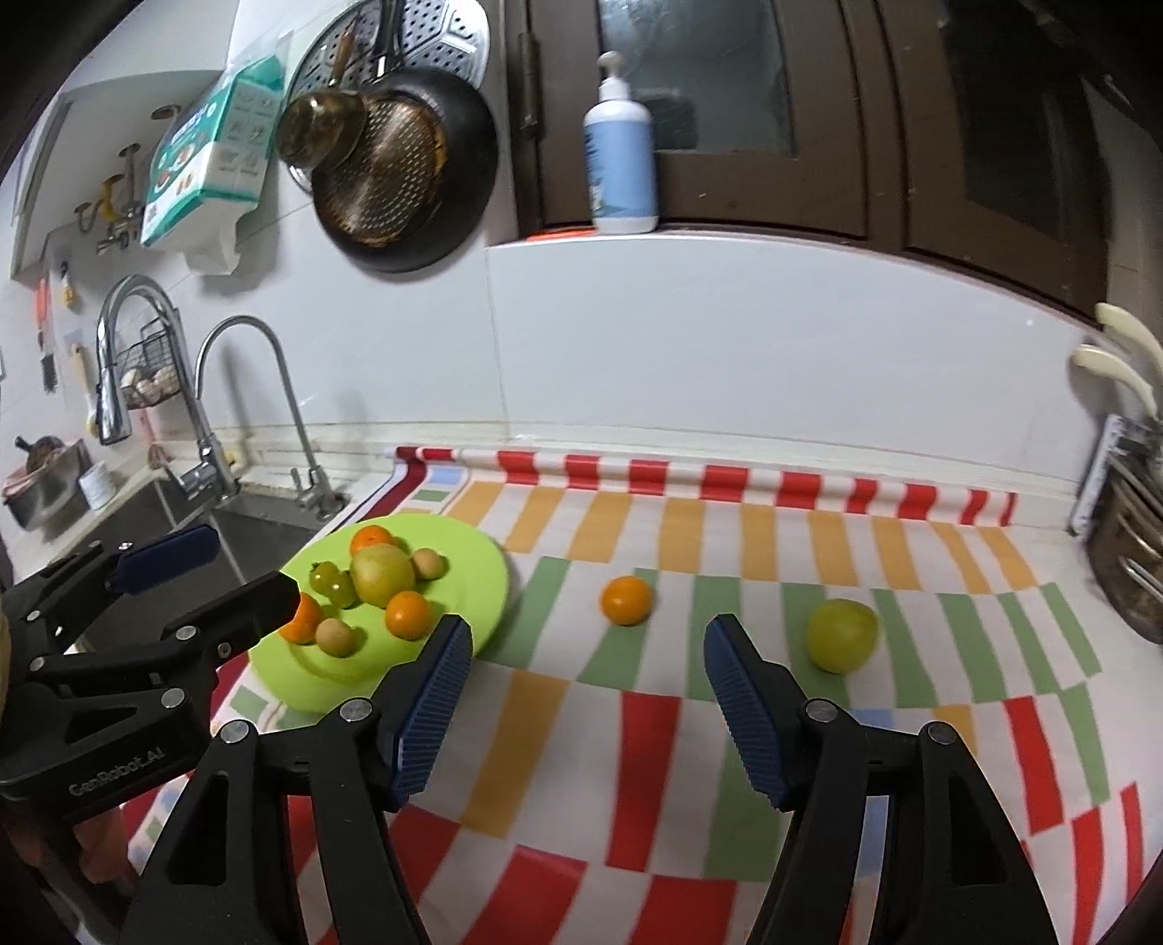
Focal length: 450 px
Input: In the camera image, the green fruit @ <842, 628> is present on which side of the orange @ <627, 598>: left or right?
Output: Right
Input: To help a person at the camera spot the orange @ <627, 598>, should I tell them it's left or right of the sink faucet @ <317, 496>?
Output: Right
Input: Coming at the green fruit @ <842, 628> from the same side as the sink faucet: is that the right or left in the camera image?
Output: Left
